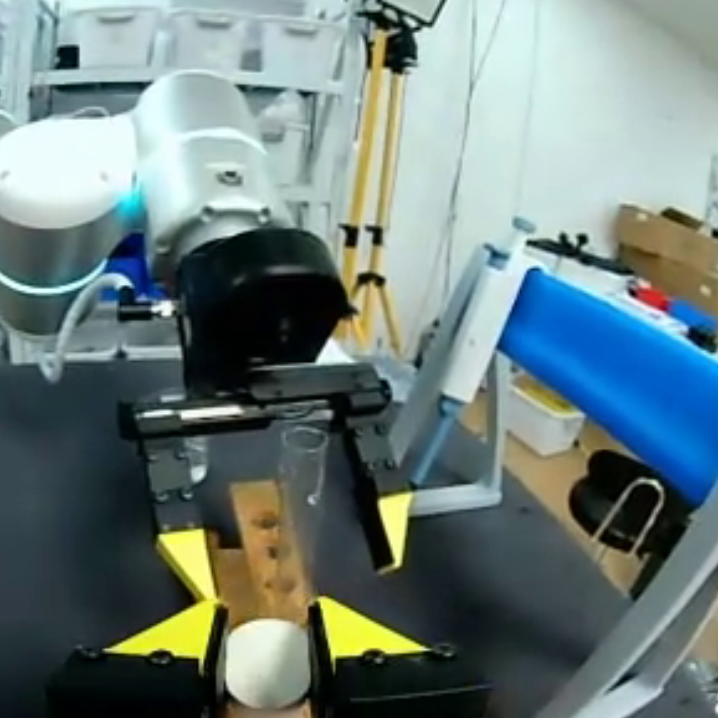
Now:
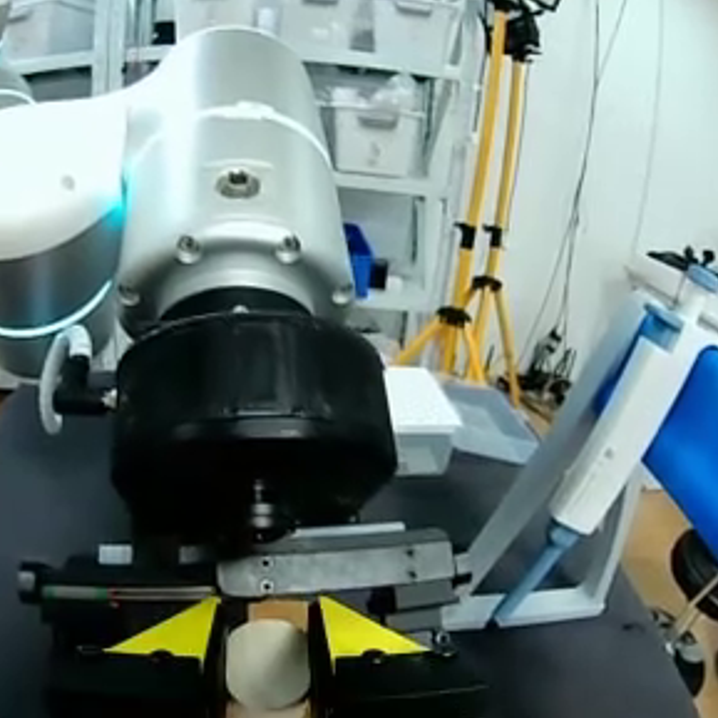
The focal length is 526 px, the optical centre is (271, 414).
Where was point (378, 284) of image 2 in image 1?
hidden
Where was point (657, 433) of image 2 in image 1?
[505, 326]
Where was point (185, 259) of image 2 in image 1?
[204, 220]
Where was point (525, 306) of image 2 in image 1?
[408, 300]
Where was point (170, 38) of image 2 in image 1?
[72, 62]
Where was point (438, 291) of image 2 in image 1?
hidden
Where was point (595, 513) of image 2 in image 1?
[468, 386]
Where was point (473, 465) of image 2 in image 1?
hidden
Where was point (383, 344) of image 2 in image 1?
hidden
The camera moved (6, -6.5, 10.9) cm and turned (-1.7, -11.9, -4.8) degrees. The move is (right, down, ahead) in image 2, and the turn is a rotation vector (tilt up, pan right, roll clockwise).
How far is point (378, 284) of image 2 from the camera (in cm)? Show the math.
Same point in image 1: hidden, so can't triangulate
Depth ≈ 183.3 cm
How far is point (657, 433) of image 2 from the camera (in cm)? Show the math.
Same point in image 1: (505, 326)
Lens distortion: too large to triangulate
Depth ≈ 21.1 cm
